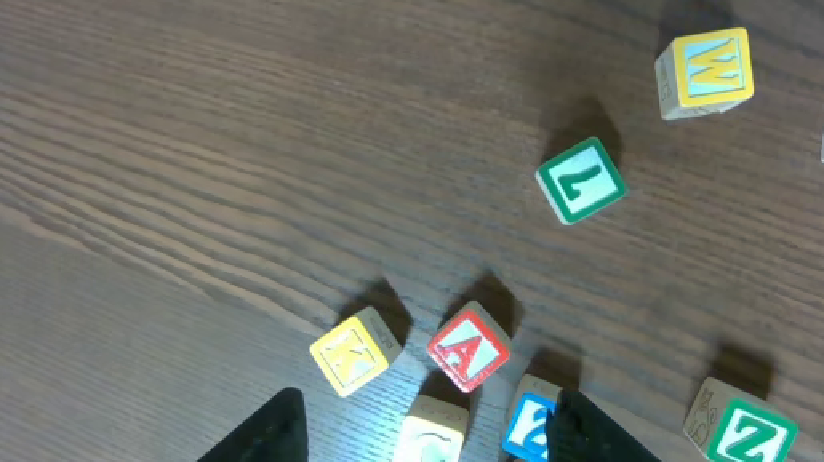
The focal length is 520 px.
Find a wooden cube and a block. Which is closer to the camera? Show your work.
Wooden cube: pixel (431, 437), depth ≈ 24.4 cm
Block: pixel (704, 72), depth ≈ 22.0 cm
Compare the depths: 22.0 < 24.4
Closer: block
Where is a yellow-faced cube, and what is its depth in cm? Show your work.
Pixel: (357, 349)
Edges: (323, 373), (388, 329)
Size in the image = √((388 - 323)² + (373 - 329)²) = 78 px
True size ≈ 3.8 cm
Distance = focal length × true size / size in the image = 520 × 3.8 / 78 = 25.3 cm
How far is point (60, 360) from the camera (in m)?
0.315
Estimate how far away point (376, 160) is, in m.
0.277
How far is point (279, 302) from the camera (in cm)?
28.8
